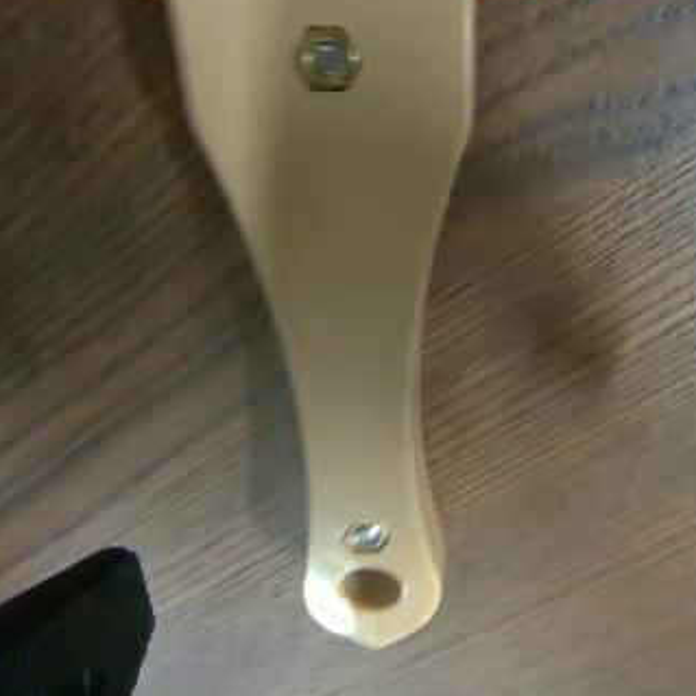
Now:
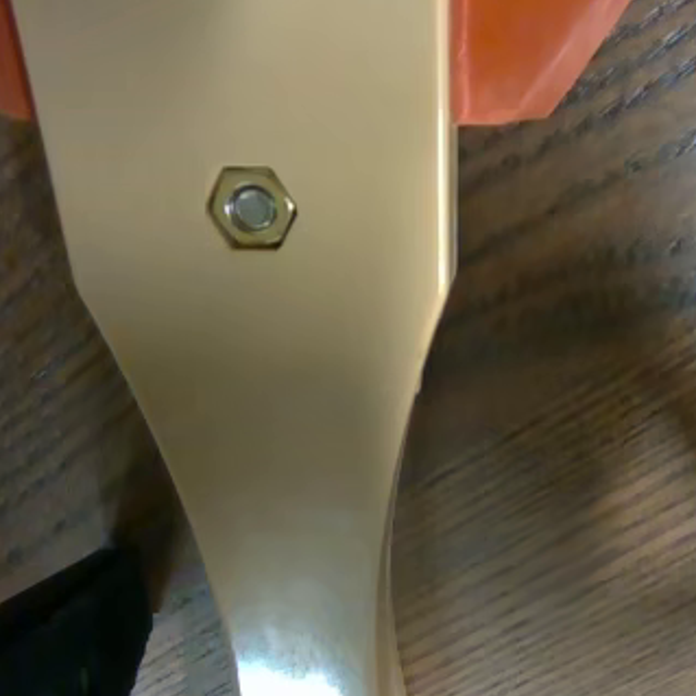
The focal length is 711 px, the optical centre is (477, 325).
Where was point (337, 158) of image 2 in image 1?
[391, 18]
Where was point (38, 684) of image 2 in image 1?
on the gripper
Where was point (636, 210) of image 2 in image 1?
[612, 69]
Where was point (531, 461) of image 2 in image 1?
[528, 277]
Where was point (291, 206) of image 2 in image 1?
[356, 58]
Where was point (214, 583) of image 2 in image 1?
[290, 362]
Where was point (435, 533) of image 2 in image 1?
[452, 339]
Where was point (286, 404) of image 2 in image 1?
[349, 215]
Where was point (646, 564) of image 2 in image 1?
[618, 363]
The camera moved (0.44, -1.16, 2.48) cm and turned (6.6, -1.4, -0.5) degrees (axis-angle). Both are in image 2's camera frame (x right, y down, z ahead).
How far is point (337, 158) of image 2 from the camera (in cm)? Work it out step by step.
Same point in image 1: (391, 18)
Lens distortion: small
Corrected for the turn = (391, 18) rotated by (-6.6, 1.4, 0.5) degrees = (414, 111)
Parallax in x = 414 − 337 = 77 px
Pixels from centre = 414 − 477 = -63 px
Depth = (focal length × move right − pixels from centre × move ahead) / parallax = (711 × 0.44 − (-63) × 2.48) / 77 = (312.84 − (-156.24)) / 77 = 469.08 / 77 = 6.1 cm
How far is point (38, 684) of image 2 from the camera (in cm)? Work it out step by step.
Same point in image 1: it moves with the camera, so can't triangulate
Estimated depth ≈ 7.3 cm
